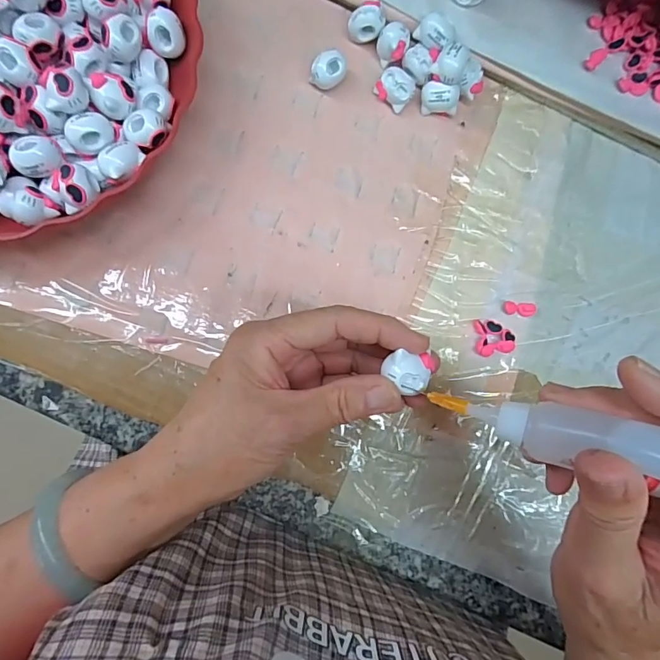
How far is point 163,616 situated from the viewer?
0.186 m

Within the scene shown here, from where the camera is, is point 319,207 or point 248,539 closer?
point 248,539

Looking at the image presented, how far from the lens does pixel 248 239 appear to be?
300 millimetres

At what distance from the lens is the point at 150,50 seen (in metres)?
0.282

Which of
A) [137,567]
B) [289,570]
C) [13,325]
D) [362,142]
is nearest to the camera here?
[137,567]

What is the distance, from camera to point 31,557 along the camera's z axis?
0.658ft

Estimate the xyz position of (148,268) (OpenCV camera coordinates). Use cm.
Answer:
(-11.8, -4.0, 29.0)

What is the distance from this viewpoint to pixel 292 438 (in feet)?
0.635

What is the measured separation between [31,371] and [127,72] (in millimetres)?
200

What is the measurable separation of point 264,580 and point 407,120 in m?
0.310

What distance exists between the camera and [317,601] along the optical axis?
222 millimetres

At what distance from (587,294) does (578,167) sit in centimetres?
9.7

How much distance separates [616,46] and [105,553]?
45.9cm

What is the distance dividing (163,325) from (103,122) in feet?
0.408

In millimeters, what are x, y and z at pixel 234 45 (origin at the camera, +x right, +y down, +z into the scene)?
(-68, -201, 316)

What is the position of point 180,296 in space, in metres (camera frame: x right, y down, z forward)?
(-0.097, -0.022, 0.289)

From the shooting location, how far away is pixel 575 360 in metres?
0.320

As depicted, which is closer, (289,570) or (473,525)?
(289,570)

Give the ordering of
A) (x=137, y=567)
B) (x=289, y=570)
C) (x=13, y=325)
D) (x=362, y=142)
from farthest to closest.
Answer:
(x=362, y=142), (x=13, y=325), (x=289, y=570), (x=137, y=567)

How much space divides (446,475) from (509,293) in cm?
13.4

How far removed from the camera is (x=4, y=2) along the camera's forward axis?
25.3 cm

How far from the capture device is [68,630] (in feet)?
0.562

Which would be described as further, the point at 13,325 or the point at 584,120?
the point at 584,120
